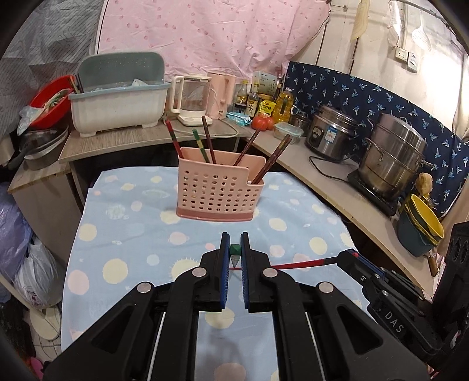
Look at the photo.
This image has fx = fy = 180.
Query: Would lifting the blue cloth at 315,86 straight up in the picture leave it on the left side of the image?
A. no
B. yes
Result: A
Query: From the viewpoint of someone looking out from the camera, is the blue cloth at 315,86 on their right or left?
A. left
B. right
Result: B
